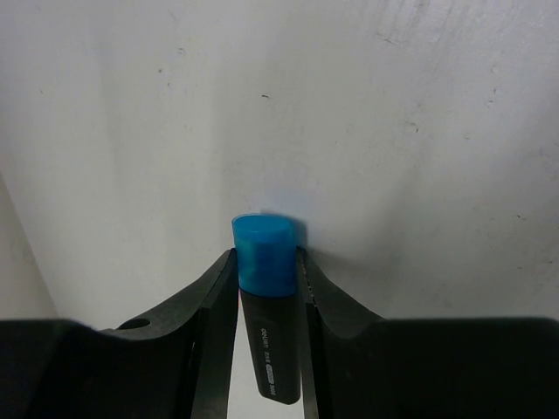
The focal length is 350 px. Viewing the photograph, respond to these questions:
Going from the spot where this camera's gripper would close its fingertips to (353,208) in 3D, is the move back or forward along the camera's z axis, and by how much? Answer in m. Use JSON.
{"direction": "back", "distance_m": 0.026}

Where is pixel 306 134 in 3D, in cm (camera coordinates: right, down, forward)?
(0.9, -2.7, 12.1)

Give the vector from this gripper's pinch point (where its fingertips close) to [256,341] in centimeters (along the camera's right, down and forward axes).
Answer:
(-0.6, 4.1, 1.1)

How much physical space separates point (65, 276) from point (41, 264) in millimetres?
88

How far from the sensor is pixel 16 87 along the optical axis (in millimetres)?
253

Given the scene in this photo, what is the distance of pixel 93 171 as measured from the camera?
23.8 centimetres

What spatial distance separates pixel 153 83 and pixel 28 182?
0.274 meters

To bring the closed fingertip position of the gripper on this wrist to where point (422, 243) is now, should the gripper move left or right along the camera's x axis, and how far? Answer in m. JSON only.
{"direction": "right", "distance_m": 0.052}

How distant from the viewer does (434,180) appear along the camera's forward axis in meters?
0.101

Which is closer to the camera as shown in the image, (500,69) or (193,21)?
(500,69)

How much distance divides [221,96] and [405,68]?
72 millimetres

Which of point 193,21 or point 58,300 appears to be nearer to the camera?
point 193,21

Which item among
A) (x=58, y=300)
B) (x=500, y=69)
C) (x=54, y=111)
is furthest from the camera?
(x=58, y=300)

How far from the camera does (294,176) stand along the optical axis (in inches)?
5.21

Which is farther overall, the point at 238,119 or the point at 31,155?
the point at 31,155

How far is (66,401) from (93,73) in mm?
193

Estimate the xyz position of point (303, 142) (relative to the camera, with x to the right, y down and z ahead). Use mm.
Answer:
(8, -25, 123)

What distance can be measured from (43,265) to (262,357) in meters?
0.462

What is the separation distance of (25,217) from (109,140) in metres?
0.300

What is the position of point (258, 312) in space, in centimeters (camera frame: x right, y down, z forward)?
(-1.0, 4.4, 15.1)

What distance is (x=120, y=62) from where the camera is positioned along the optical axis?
16.4 cm

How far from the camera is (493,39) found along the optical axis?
0.078m

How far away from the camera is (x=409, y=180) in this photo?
10.6cm

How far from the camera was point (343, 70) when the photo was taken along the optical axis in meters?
0.102

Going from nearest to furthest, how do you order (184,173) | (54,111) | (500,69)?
(500,69) < (184,173) < (54,111)

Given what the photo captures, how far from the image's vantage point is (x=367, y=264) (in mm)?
131

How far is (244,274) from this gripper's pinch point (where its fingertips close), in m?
0.013
